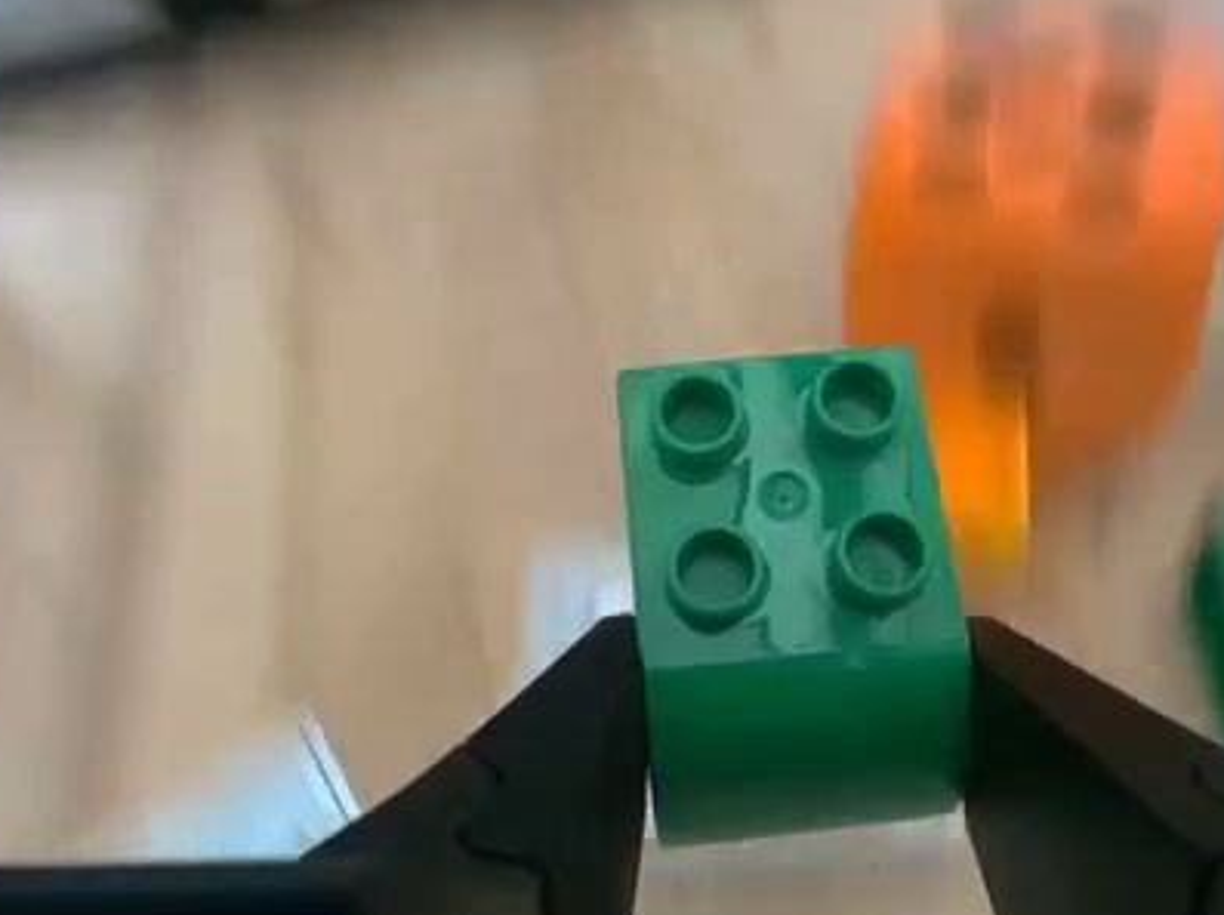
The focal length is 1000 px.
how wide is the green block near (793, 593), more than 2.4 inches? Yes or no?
No
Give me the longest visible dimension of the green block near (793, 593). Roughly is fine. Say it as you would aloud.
Two inches
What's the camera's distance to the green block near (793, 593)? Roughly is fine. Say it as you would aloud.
Four inches
